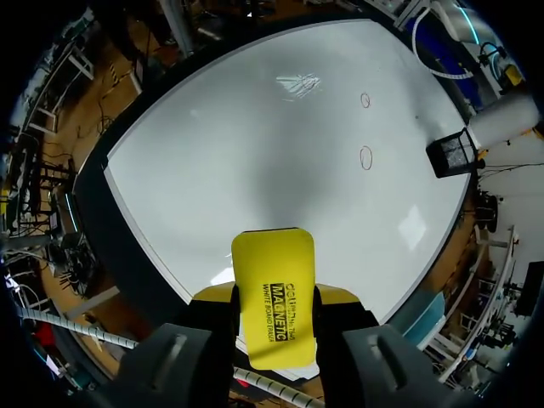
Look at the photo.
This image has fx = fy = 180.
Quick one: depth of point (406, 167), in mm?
257 mm.
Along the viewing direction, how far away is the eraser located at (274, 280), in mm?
89 mm.
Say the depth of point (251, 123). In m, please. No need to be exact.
0.24 m.
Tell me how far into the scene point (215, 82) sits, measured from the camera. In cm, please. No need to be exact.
23 cm.
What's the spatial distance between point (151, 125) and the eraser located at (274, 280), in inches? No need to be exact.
12 in.
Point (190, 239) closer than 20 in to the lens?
Yep.
